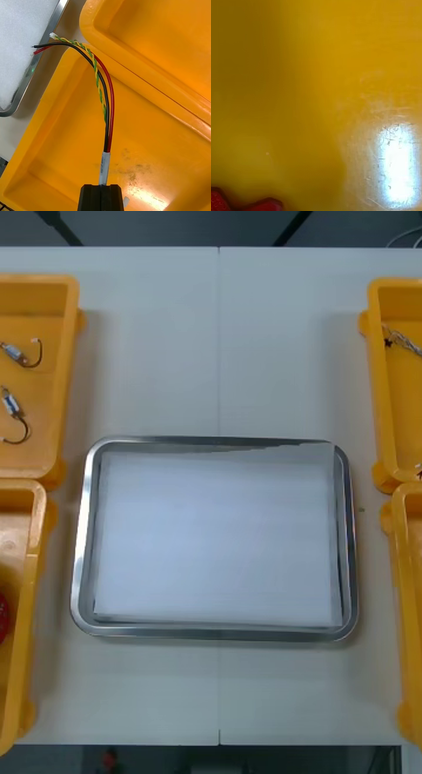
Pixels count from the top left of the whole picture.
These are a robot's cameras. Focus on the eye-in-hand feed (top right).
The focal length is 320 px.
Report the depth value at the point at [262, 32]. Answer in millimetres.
78
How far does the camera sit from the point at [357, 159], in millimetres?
105
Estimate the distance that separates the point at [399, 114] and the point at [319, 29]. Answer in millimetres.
36
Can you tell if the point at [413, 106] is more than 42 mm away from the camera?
yes
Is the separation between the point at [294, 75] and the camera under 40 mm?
no
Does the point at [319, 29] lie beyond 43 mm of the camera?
yes
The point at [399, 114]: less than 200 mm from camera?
yes
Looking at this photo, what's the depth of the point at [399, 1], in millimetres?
80
